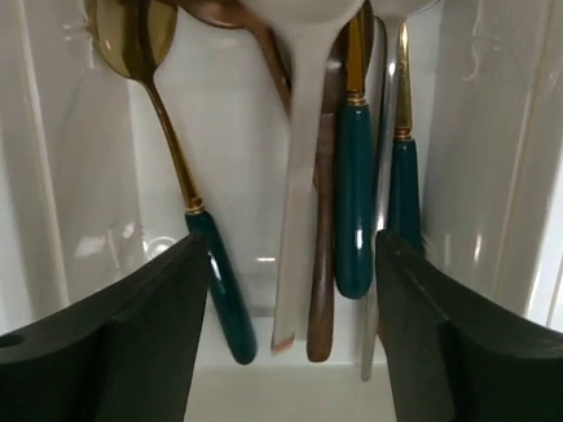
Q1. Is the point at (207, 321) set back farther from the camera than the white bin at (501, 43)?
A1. yes

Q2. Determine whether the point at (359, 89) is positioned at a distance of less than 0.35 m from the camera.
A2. yes

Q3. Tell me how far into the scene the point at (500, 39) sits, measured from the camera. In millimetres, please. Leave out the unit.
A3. 145

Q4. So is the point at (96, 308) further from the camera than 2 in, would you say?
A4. yes

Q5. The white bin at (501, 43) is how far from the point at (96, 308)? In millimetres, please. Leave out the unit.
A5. 129

